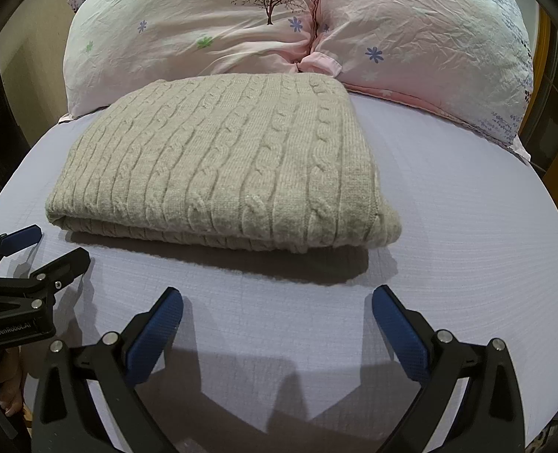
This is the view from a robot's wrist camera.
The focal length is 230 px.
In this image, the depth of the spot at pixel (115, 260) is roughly 13 centimeters.
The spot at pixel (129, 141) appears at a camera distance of 14 centimeters.
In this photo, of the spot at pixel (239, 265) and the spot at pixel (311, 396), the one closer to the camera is the spot at pixel (311, 396).
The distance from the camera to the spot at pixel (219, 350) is 10 centimeters.
